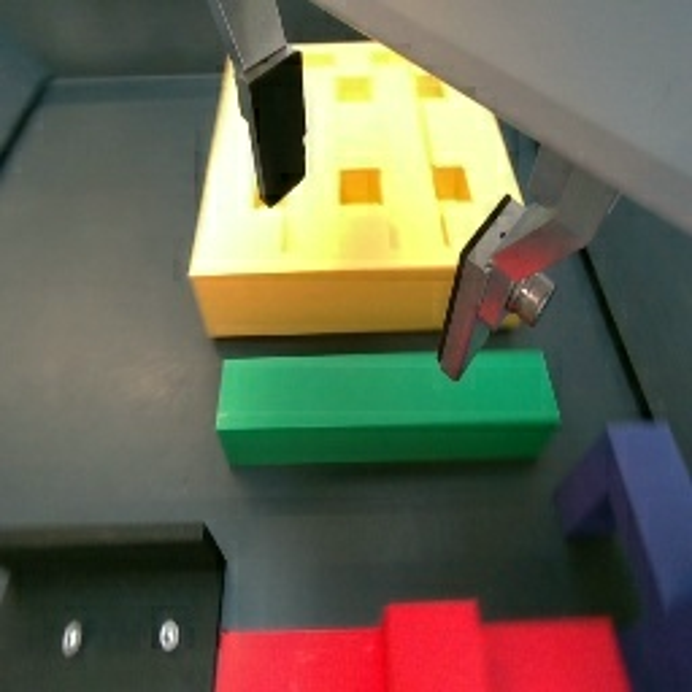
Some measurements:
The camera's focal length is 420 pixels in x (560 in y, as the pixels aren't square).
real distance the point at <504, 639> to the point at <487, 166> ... 249 millimeters
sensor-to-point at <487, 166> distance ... 319 millimeters
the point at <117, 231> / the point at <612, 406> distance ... 405 millimeters
